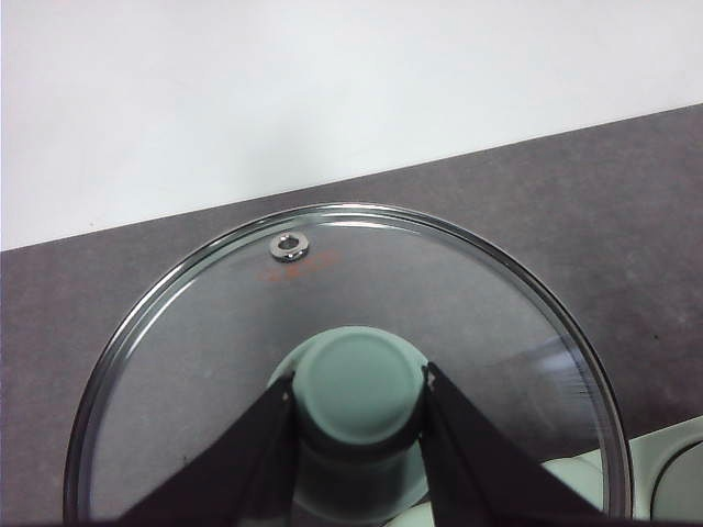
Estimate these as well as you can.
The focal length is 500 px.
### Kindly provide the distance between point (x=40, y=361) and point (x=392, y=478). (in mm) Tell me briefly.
Straight-line distance, point (x=40, y=361) to point (x=392, y=478): 474 millimetres.

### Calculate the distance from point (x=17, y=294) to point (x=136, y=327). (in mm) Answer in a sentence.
The actual distance between point (x=17, y=294) and point (x=136, y=327) is close to 455 millimetres.

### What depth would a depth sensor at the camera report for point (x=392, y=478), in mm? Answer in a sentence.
The estimated depth of point (x=392, y=478) from the camera is 115 millimetres.

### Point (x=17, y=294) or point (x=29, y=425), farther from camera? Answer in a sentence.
Ranking point (x=17, y=294) and point (x=29, y=425) by depth, the farther comes out as point (x=17, y=294).

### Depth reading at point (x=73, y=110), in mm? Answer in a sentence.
The distance from the camera to point (x=73, y=110) comes out to 445 millimetres.

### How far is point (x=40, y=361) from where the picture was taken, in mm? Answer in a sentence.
Seen from the camera, point (x=40, y=361) lies at a depth of 472 millimetres.

